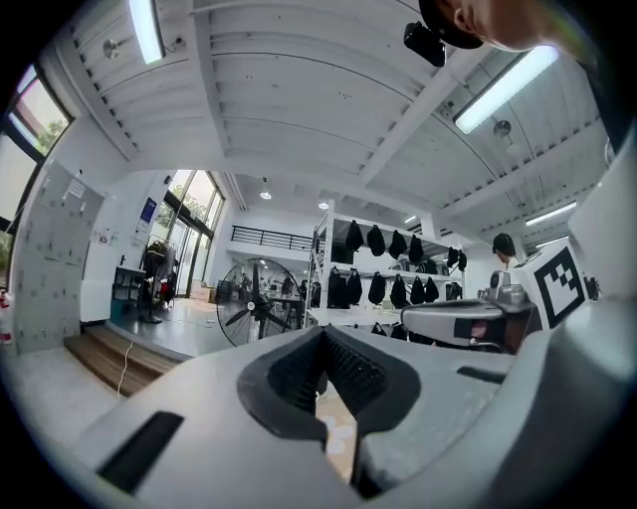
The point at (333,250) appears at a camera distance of 1.3 m.
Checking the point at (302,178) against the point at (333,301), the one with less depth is the point at (333,301).
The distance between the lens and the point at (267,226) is 6.7 m.
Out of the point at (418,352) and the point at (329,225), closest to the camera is the point at (418,352).
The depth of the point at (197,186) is 3.8 m.
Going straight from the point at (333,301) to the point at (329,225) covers 0.6 m.
